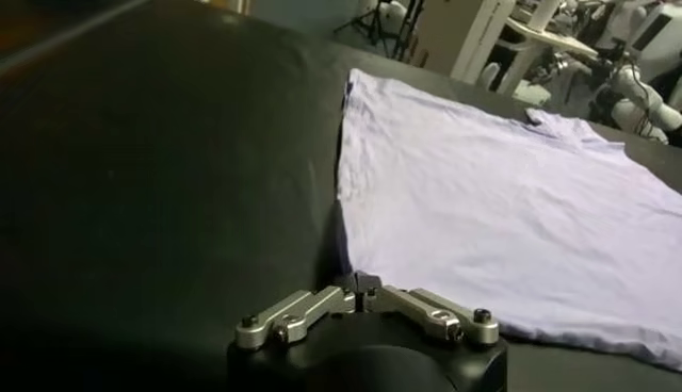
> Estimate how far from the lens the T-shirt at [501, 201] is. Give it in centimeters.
37.8
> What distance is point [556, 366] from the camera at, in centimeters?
24.8
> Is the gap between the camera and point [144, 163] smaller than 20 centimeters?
No
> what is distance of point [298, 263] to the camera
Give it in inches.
10.3
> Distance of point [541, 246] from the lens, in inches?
13.3
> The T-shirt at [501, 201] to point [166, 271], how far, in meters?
0.328
